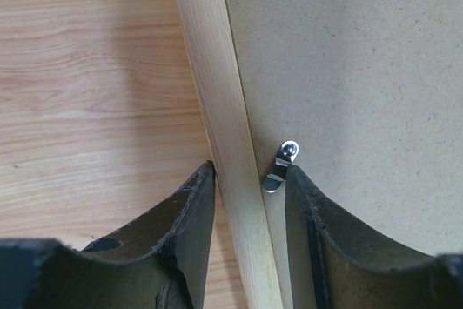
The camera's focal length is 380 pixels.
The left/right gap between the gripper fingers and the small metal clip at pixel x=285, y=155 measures 0.015 m to the right.
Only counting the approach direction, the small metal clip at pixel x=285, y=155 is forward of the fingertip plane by 0.008 m.
